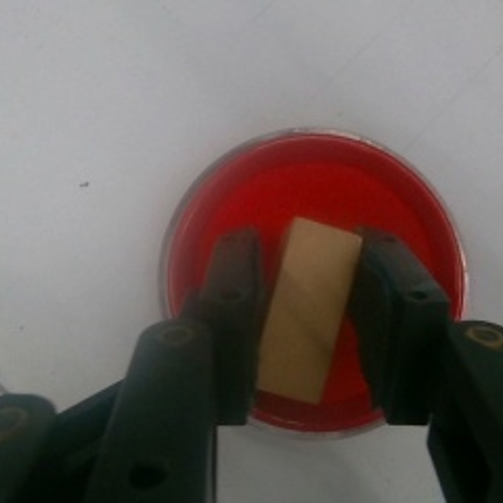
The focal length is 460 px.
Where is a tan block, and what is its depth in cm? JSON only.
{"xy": [307, 309], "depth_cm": 9.2}
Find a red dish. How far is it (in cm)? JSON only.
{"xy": [311, 189], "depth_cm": 12.1}
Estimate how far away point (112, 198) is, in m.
0.130
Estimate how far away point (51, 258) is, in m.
0.127
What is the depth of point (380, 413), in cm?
11.1
